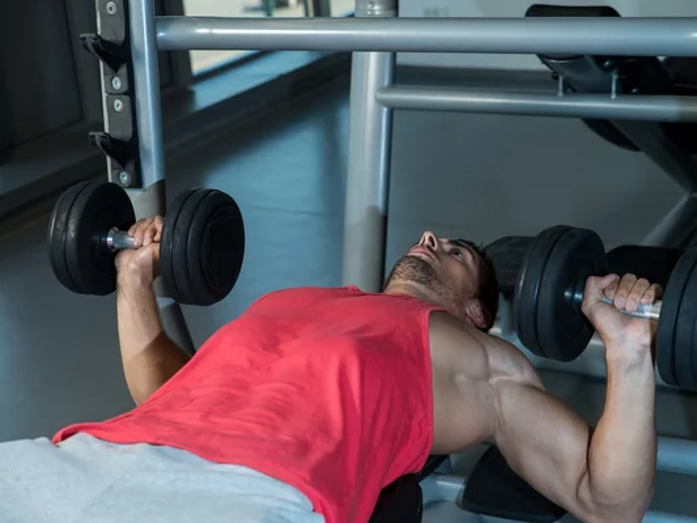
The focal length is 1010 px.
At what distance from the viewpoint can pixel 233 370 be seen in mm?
1430

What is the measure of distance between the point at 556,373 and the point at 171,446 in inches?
53.8

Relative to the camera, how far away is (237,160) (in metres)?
4.48

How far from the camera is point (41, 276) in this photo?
10.7 feet

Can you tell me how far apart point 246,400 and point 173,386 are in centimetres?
15

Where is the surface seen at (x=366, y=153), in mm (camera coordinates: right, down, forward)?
(41, -243, 2269)

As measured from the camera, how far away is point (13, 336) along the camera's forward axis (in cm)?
281

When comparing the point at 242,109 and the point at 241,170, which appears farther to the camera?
the point at 242,109

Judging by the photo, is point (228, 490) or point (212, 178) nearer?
point (228, 490)

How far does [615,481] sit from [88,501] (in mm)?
679

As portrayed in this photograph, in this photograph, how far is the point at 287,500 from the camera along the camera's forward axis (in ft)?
3.92

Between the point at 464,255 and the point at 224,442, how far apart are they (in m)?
0.70

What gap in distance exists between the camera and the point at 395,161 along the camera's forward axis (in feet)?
14.2

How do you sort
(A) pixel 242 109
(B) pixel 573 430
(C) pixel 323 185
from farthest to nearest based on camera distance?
1. (A) pixel 242 109
2. (C) pixel 323 185
3. (B) pixel 573 430

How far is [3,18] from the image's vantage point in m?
4.07

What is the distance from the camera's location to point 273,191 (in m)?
4.00

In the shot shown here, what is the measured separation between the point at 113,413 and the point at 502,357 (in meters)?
1.15

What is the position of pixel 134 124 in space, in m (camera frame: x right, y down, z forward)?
(-0.40, -0.25, 1.88)

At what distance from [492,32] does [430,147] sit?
9.68ft

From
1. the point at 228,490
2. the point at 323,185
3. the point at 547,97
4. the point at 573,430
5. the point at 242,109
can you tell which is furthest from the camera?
the point at 242,109

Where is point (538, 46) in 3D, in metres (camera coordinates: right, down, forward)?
(0.30, -0.33, 1.56)

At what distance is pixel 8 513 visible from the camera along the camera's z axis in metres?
1.21

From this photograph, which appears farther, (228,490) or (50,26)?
(50,26)
